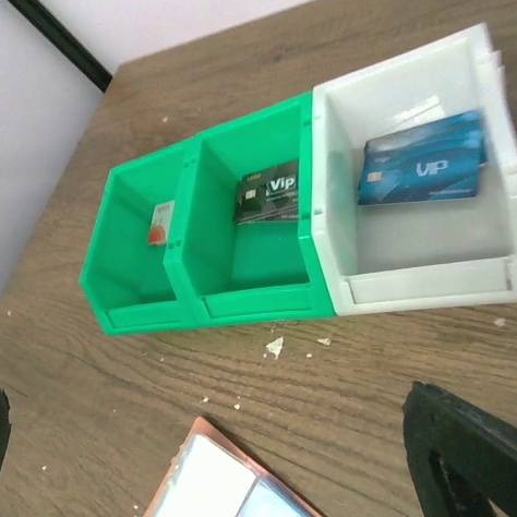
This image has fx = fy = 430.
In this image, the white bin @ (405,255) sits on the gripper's right.
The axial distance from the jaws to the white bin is 226 mm.
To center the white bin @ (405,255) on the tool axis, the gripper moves 155 mm to the right and 67 mm down.
